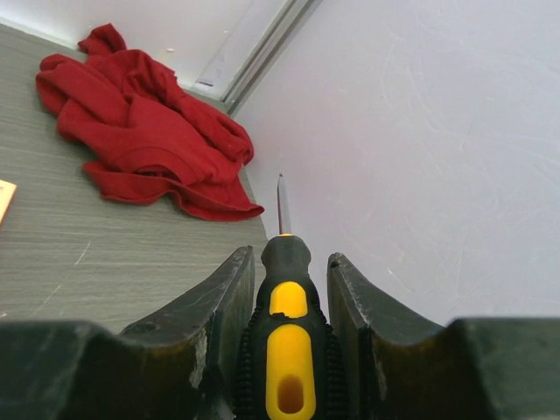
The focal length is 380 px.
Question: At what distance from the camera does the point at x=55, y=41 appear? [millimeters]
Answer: 513 millimeters.

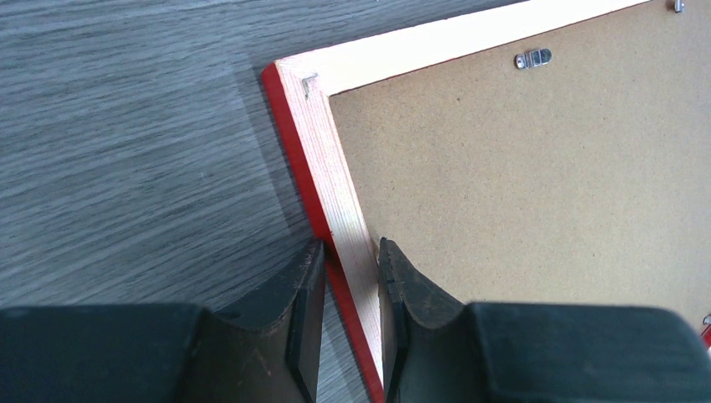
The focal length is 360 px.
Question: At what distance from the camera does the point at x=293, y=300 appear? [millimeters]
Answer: 84 millimeters.

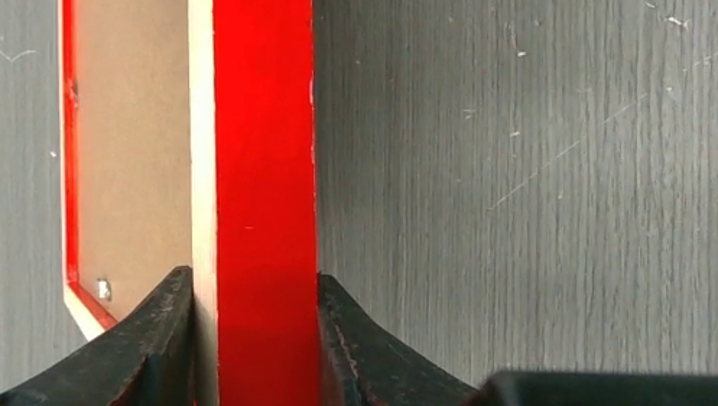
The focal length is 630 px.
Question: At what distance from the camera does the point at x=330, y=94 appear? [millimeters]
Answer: 325 millimeters.

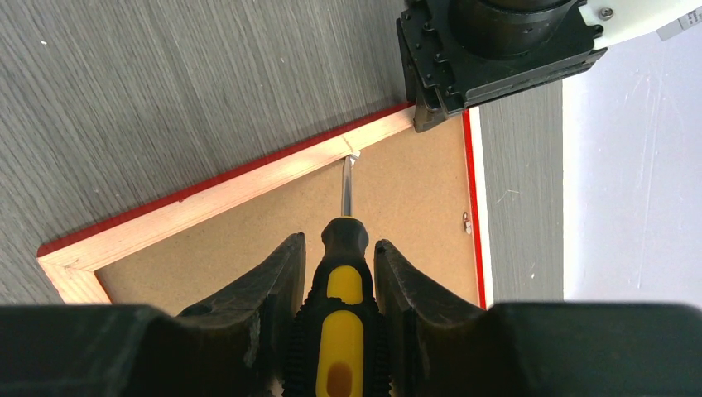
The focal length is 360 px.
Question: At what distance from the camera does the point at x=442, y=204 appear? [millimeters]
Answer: 341 millimeters.

